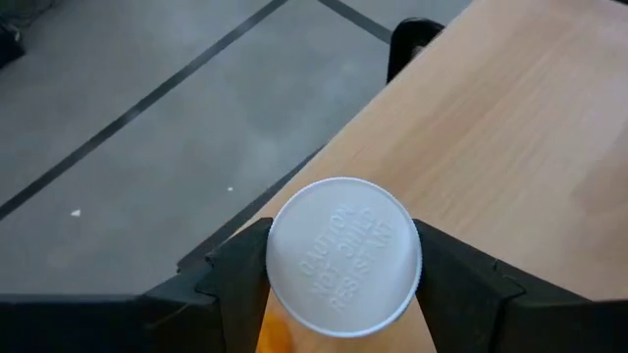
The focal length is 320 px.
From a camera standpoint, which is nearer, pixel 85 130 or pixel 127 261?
pixel 127 261

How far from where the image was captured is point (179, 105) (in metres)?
1.59

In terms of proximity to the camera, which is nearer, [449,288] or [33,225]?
[449,288]

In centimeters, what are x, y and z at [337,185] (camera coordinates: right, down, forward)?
(0.7, 0.2, 9.9)

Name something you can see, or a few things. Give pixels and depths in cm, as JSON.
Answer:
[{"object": "white cap", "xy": [343, 257], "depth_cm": 9.2}]

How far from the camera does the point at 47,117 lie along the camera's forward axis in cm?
171.3

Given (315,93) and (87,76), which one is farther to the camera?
(87,76)

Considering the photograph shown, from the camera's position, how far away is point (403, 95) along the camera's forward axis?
0.648 ft

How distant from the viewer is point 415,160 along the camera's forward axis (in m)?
0.18

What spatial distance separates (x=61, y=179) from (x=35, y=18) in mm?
1324

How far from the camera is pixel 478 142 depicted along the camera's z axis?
177mm

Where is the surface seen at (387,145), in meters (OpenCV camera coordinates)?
(0.041, -0.019, 0.185)

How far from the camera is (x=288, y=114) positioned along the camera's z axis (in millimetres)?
1467

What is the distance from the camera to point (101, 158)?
153.0cm

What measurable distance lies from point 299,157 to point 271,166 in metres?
0.13

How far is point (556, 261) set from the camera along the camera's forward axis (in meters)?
0.15

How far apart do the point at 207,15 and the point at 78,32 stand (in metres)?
0.87

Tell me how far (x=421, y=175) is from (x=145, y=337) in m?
0.16
